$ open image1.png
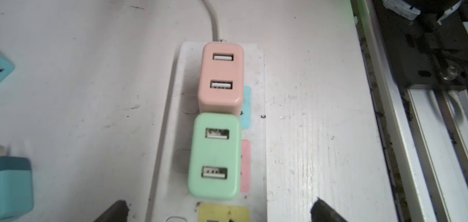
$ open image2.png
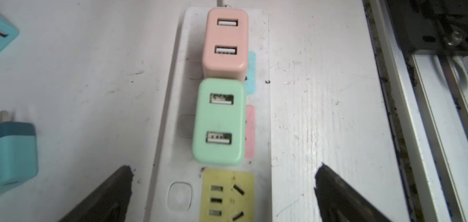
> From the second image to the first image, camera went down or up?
up
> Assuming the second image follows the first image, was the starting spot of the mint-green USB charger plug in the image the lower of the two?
yes
